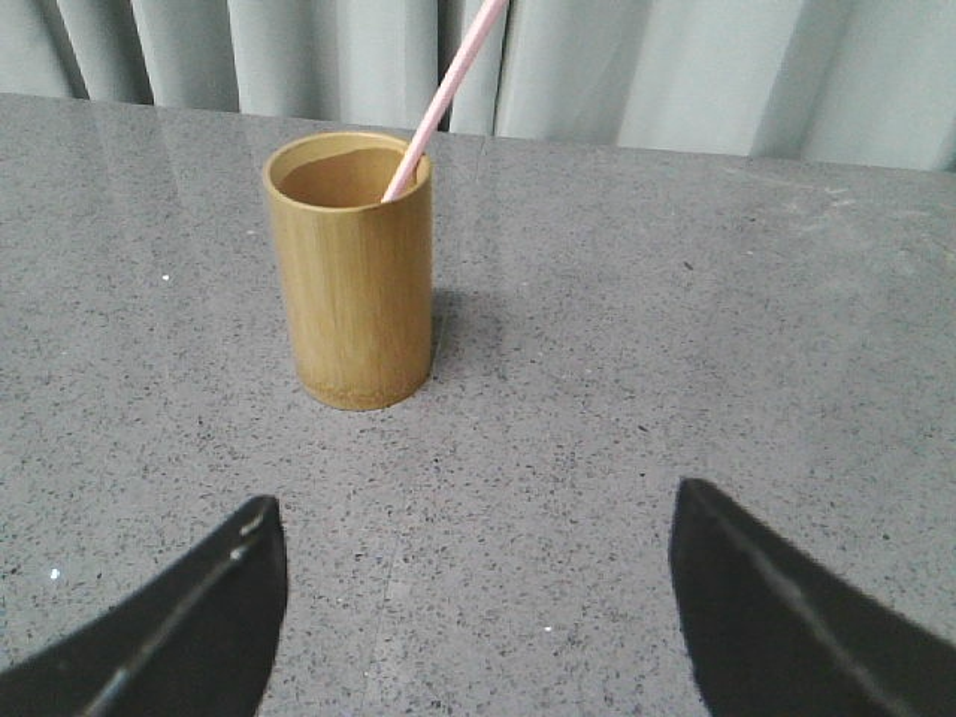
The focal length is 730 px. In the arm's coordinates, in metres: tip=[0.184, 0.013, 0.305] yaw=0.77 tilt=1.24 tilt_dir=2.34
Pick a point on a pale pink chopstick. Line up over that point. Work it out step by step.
Pale pink chopstick: pixel (445, 93)
Spot straight below the gripper: below the image
Offset right in the image ≈ -0.016 m
Offset up in the image ≈ 0.279 m
Image right, in the arm's axes = (cos(yaw), sin(yaw)) = (cos(0.77), sin(0.77)) = (0.718, 0.696)
Image up, in the arm's axes = (-sin(yaw), cos(yaw)) = (-0.696, 0.718)
Move = offset right × image right + offset up × image up = -0.016 × (0.718, 0.696) + 0.279 × (-0.696, 0.718) = (-0.206, 0.189) m
New position = tip + move = (0.184, 0.013) + (-0.206, 0.189) = (-0.022, 0.202) m
Length of the move = √((-0.206)² + 0.189²) = 0.280 m
Lined up already (within 0.02 m)? 0.280 ≥ 0.02, so no
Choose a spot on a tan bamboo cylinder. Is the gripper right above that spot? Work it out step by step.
Tan bamboo cylinder: pixel (354, 269)
Spot straight below the gripper: below the image
Offset right in the image ≈ -0.060 m
Offset up in the image ≈ 0.217 m
Image right, in the arm's axes = (cos(yaw), sin(yaw)) = (cos(0.77), sin(0.77)) = (0.718, 0.696)
Image up, in the arm's axes = (-sin(yaw), cos(yaw)) = (-0.696, 0.718)
Move = offset right × image right + offset up × image up = -0.060 × (0.718, 0.696) + 0.217 × (-0.696, 0.718) = (-0.194, 0.114) m
New position = tip + move = (0.184, 0.013) + (-0.194, 0.114) = (-0.010, 0.127) m
Length of the move = √((-0.194)² + 0.114²) = 0.225 m
Lined up (within 0.02 m)? 0.225 ≥ 0.02, so no
